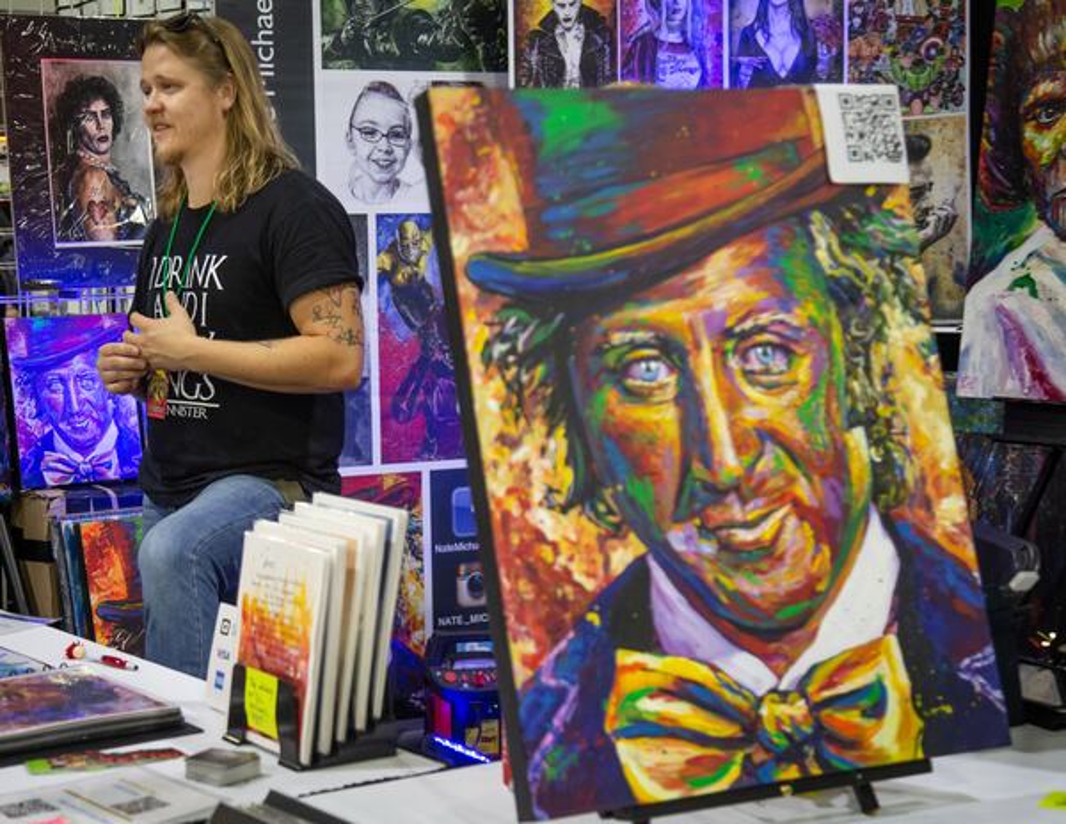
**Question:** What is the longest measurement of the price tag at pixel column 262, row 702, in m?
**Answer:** 0.08 m

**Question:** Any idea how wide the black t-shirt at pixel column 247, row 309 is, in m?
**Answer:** 0.46 m

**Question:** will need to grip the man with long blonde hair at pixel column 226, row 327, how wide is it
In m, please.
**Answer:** 0.39 m

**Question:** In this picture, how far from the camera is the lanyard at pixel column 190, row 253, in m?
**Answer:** 3.62 m

